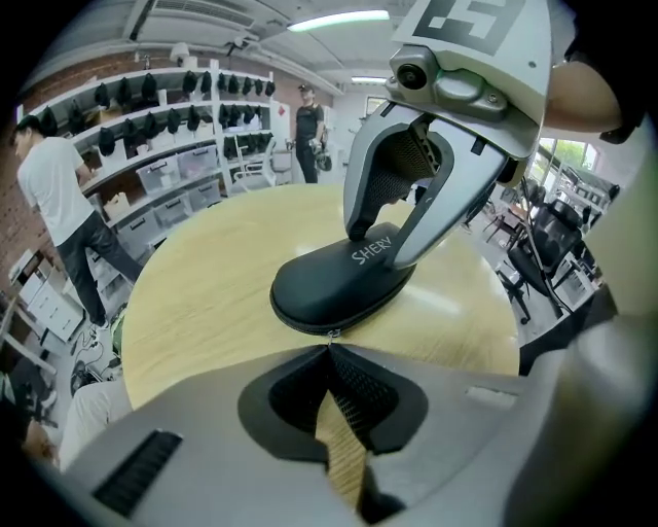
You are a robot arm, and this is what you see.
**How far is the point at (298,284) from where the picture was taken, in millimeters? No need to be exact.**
The z-distance from the camera to the point at (298,284) is 104 millimeters.

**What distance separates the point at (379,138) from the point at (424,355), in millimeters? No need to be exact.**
The direct distance between the point at (379,138) and the point at (424,355) works out to 180 millimeters.

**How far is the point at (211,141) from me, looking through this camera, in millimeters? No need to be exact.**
From the lens, the point at (211,141) is about 1385 millimeters away.

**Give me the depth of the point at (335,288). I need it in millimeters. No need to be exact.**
The camera's distance to the point at (335,288) comes out to 97 millimeters.

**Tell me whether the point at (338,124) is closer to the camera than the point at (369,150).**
No

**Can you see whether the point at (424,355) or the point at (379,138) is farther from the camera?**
From the camera's viewpoint, the farther of the point at (424,355) and the point at (379,138) is the point at (424,355).

